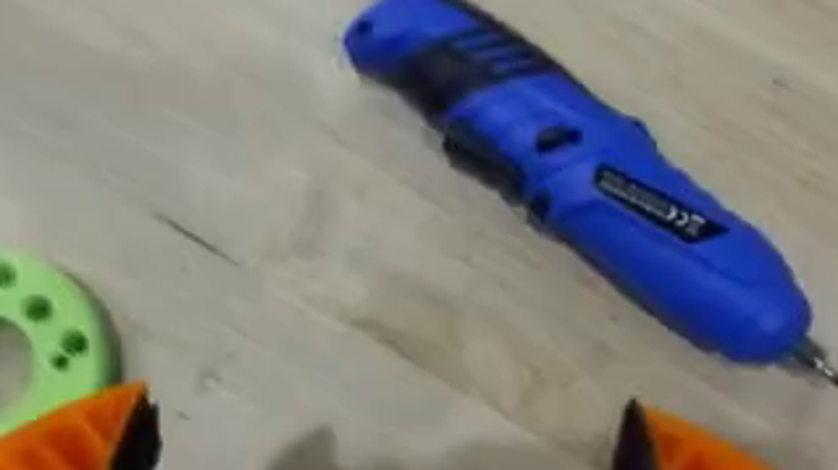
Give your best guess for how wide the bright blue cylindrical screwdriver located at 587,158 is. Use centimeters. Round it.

roughly 5 cm

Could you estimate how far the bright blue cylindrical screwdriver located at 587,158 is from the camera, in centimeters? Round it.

roughly 35 cm

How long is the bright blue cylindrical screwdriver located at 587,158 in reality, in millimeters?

roughly 228 mm

